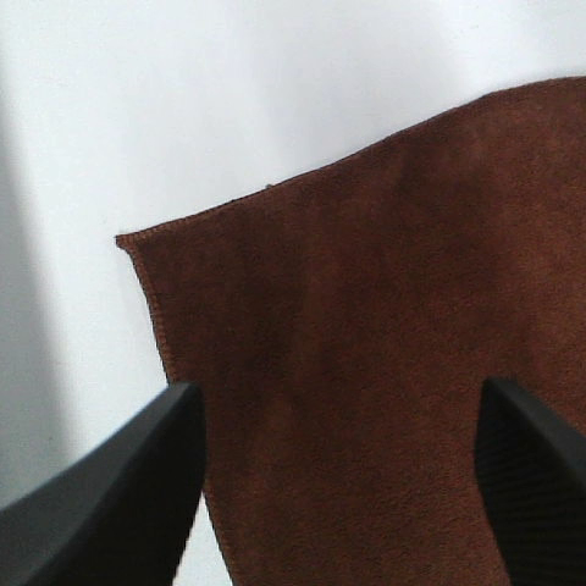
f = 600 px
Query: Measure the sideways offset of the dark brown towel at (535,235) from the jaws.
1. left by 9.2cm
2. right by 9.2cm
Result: 2
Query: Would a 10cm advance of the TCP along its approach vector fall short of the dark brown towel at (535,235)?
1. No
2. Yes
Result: 2
